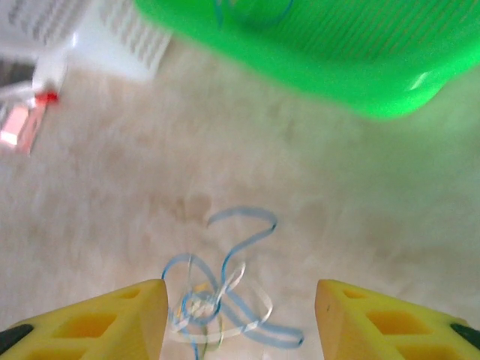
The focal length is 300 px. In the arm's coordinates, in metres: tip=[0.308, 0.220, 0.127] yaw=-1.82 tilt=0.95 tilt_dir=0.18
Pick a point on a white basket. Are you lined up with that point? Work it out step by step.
White basket: pixel (102, 35)
Where the gripper would land if lowered vertically: (331, 297)
Error right in the picture ≈ -0.150 m
Error up in the picture ≈ 0.216 m
Picture right, in the arm's axes = (cos(yaw), sin(yaw)) = (cos(-1.82), sin(-1.82)) = (-0.247, -0.969)
Picture up, in the arm's axes = (-sin(yaw), cos(yaw)) = (0.969, -0.247)
Move = error right · picture right + error up · picture up = -0.150 · (-0.247, -0.969) + 0.216 · (0.969, -0.247) = (0.246, 0.092) m
New position = tip + move = (0.308, 0.220) + (0.246, 0.092) = (0.554, 0.312) m
Distance to move = √(0.246² + 0.092²) = 0.263 m
Lined up (within 0.02 m)? 0.263 ≥ 0.02, so no
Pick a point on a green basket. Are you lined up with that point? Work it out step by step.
Green basket: pixel (325, 40)
Where the gripper would land if lowered vertically: (331, 297)
Error right in the picture ≈ 0.022 m (as if seen from straight overhead; perspective puts the point's pixel left of the landing spot)
Error up in the picture ≈ 0.193 m
Picture right, in the arm's axes = (cos(yaw), sin(yaw)) = (cos(-1.82), sin(-1.82)) = (-0.247, -0.969)
Picture up, in the arm's axes = (-sin(yaw), cos(yaw)) = (0.969, -0.247)
Move = error right · picture right + error up · picture up = 0.022 · (-0.247, -0.969) + 0.193 · (0.969, -0.247) = (0.182, -0.069) m
New position = tip + move = (0.308, 0.220) + (0.182, -0.069) = (0.490, 0.151) m
Distance to move = √(0.182² + (-0.069)²) = 0.195 m
Lined up (within 0.02 m)? 0.195 ≥ 0.02, so no
